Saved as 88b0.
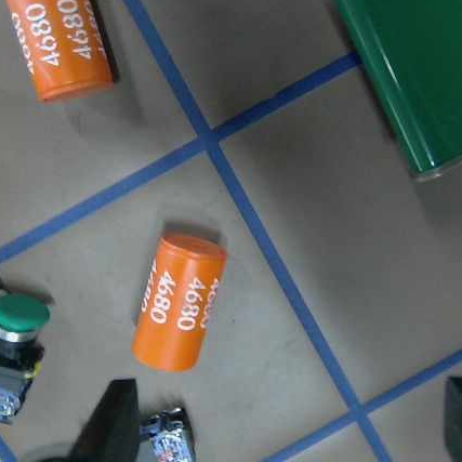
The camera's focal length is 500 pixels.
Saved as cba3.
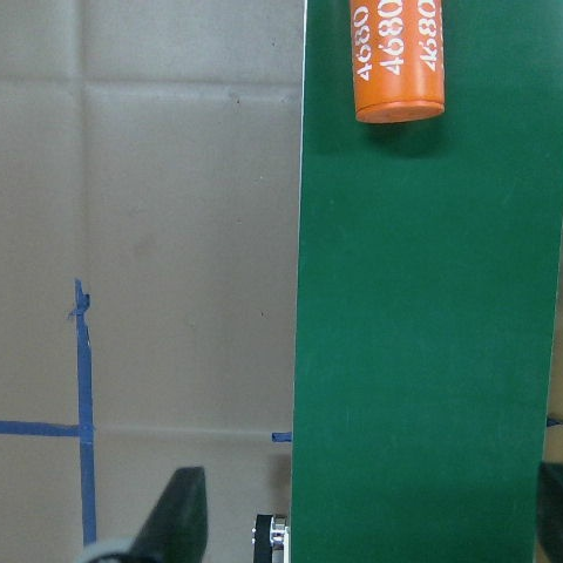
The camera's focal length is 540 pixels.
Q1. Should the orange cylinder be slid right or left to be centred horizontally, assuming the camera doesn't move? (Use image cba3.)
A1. Left

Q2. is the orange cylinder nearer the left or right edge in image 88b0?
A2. Left

